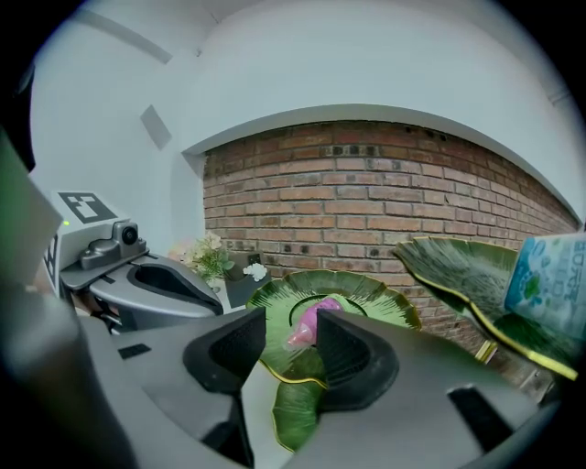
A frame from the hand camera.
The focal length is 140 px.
Input: From the camera, how far is point (x=181, y=206)? A rough figure will do.
Output: about 0.59 meters
Input: Estimate depth: point (x=240, y=276). A rough figure will do.
Output: about 0.43 meters
Input: is point (x=371, y=307) further away than 0.4 meters from cam
Return a boolean.
Output: false
Input: How far from the camera would you say point (x=341, y=346) is? A rough figure will do.
Output: about 0.07 meters
Input: need distance point (x=371, y=307) to point (x=318, y=293)
A rough figure will do.
Output: about 0.08 meters
Input: From the camera's point of view, is point (x=363, y=256) more than 0.2 meters away? Return a boolean.
Output: true
Input: Which of point (x=318, y=293) and point (x=340, y=150) is at the greater distance from the camera?
Output: point (x=340, y=150)
